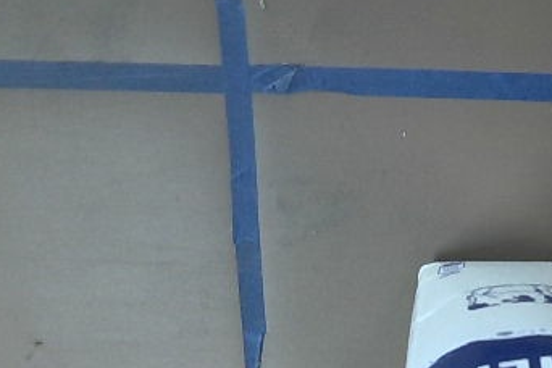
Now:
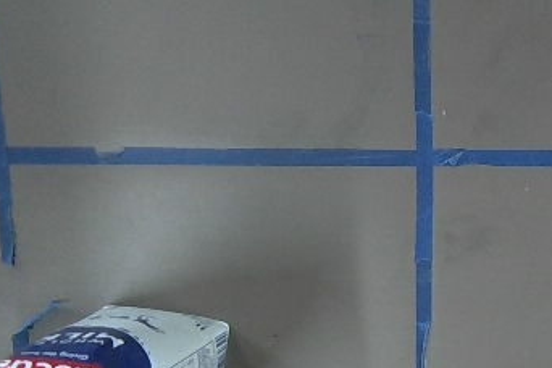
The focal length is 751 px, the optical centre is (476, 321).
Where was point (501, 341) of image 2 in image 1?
[371, 363]
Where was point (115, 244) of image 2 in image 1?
out of view
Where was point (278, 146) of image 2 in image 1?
[5, 54]
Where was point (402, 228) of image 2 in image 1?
[210, 190]
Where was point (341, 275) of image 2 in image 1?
[124, 257]
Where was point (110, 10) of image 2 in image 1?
out of view
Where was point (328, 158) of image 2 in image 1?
[84, 77]
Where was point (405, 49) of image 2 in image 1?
out of view
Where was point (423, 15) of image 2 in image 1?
out of view
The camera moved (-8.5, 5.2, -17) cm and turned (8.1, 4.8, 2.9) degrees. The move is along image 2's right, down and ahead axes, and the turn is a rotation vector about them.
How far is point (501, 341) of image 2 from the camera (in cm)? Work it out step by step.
Same point in image 1: (371, 363)
Lens distortion: small
With the camera's turn undone = (371, 363) rotated by (-8.1, -4.8, -2.9) degrees = (308, 480)
Shift in x = 308 - 501 = -193 px
Pixels from centre = 308 - 476 = -168 px
Depth = (focal length * move right - pixels from centre * move ahead) / shift = (751 * (-8.5) - (-168) * (-17)) / (-193) = (-6383.5 - 2856) / (-193) = -9239.5 / (-193) = 47.9 cm
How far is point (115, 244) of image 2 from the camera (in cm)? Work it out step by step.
Same point in image 1: out of view, so can't triangulate
Estimated depth ~ 44.6 cm
